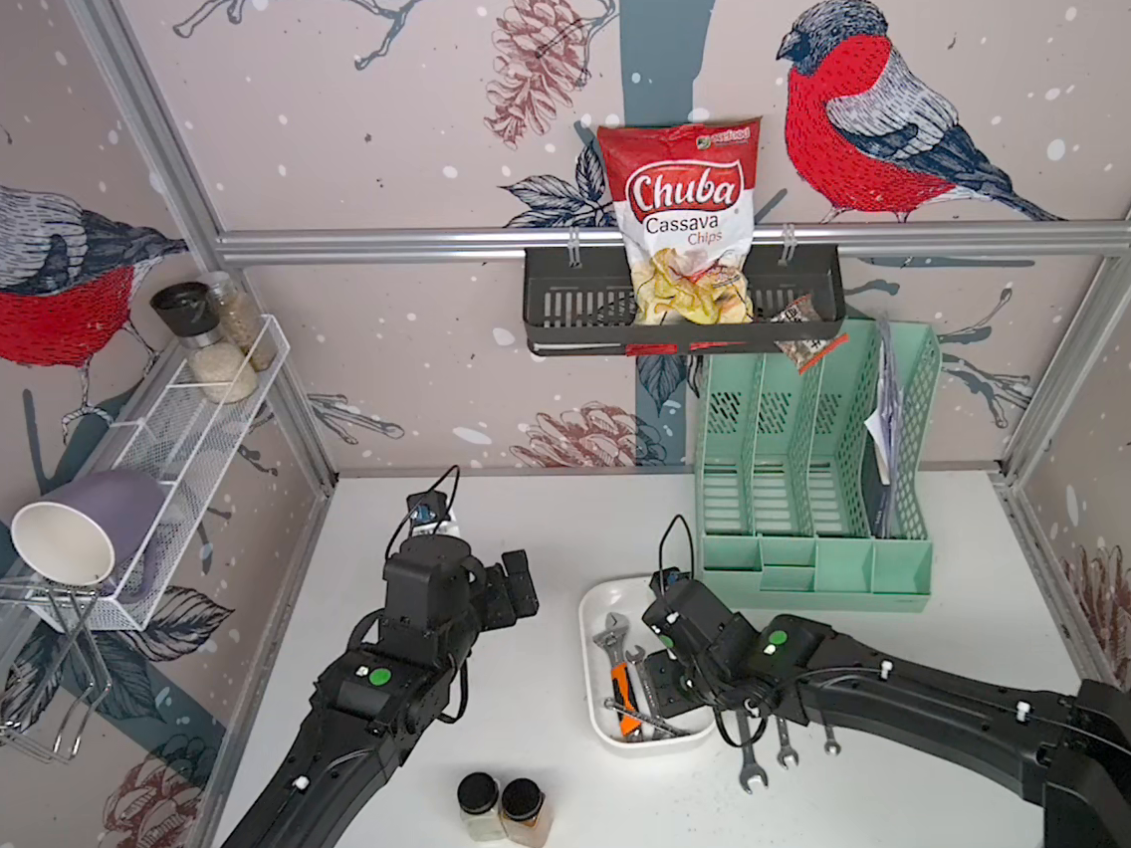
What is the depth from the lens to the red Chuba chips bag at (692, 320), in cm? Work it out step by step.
Edges: (634, 321), (750, 318)
True size ≈ 14.4 cm
Apparent size = sqrt((750 - 634)^2 + (321 - 318)^2) = 116 px
Focal length ≈ 720 px
Depth = focal length * true size / apparent size = 720 * 14.4 / 116 = 89.4 cm
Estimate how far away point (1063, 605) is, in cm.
109.7
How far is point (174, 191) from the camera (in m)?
0.873
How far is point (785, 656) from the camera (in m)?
0.592
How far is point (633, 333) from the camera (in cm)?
92.3
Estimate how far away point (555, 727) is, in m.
0.941
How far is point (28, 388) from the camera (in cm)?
69.5
